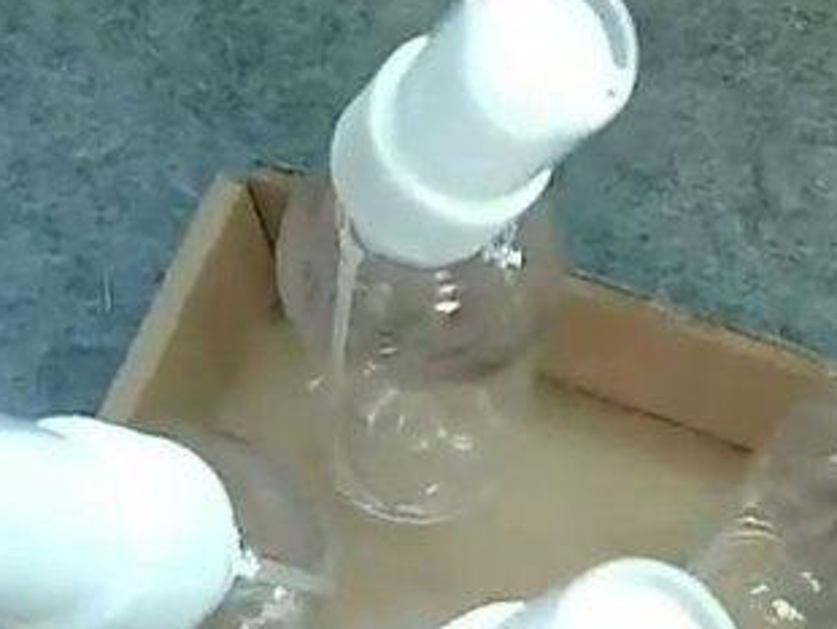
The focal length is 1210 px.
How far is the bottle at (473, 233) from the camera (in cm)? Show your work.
Physical size ≈ 3.8 cm
Edge pixels: (312, 180), (563, 264)
Apparent size = √((563 − 312)² + (264 − 180)²) = 265 px
Depth = focal length × physical size / apparent size = 1210 × 3.8 / 265 = 17.4 cm
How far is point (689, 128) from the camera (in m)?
0.275
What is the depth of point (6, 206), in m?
0.254
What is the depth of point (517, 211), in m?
0.137
